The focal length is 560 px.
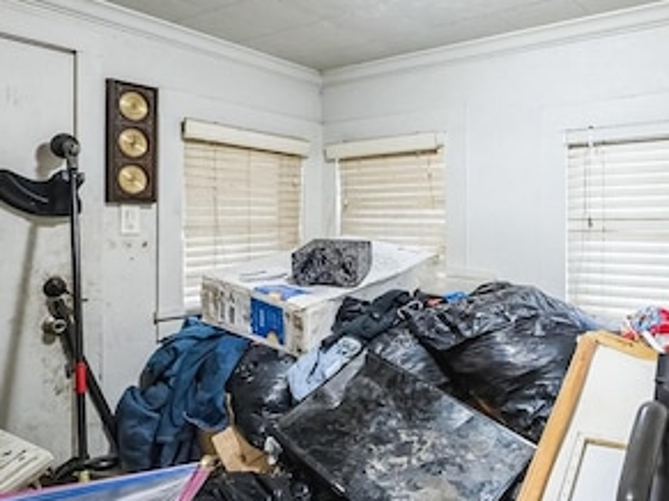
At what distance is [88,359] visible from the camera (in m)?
2.93

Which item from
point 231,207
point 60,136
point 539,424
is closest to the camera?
point 539,424

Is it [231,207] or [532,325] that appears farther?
[231,207]

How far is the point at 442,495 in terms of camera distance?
163 cm

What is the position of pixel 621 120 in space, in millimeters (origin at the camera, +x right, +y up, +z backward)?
(1416, 638, -2491)

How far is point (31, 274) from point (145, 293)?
52cm

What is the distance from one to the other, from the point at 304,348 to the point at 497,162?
4.77 ft

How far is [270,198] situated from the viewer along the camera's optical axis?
3688mm

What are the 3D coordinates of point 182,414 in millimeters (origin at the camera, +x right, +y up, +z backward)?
(-632, -719, -2704)

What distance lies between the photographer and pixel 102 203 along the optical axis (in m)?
2.94

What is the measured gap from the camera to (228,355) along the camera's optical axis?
2799 mm

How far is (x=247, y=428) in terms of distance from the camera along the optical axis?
2398 mm

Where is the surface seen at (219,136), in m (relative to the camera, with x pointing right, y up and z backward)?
(-0.61, 0.66, -3.30)

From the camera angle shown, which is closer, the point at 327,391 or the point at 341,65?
the point at 327,391

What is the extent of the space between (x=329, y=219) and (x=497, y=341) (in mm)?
2090

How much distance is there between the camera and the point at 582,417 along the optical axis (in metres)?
1.41

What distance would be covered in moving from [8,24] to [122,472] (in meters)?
1.99

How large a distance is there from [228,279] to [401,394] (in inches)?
51.5

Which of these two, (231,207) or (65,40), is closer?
(65,40)

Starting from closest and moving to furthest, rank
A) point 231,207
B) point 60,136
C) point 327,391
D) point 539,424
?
point 539,424, point 327,391, point 60,136, point 231,207

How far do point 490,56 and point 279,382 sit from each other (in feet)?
6.71

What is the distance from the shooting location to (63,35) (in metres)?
2.75

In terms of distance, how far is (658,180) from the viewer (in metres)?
2.41
